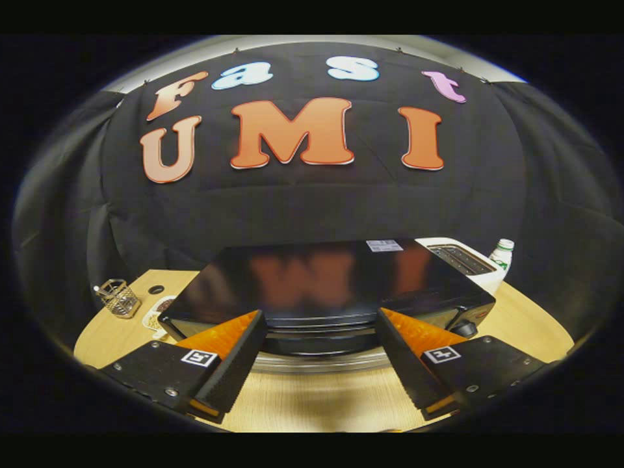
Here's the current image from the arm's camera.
pixel (287, 125) to the glossy black toaster oven at (314, 279) straight line ... 49.3 centimetres
range pixel (334, 387) to pixel (268, 186) ... 56.7 centimetres
distance between pixel (151, 257) and pixel (301, 146) ... 75.5 centimetres
camera range to the glossy black toaster oven at (314, 279) ... 24.4 centimetres
pixel (242, 138) / pixel (381, 289) distance ... 56.5 centimetres
pixel (381, 289) z-depth ... 21.5 centimetres
lens-to-pixel (301, 146) distance ... 53.9 centimetres
pixel (151, 257) vs pixel (268, 186) farther ... Pixel (151, 257)
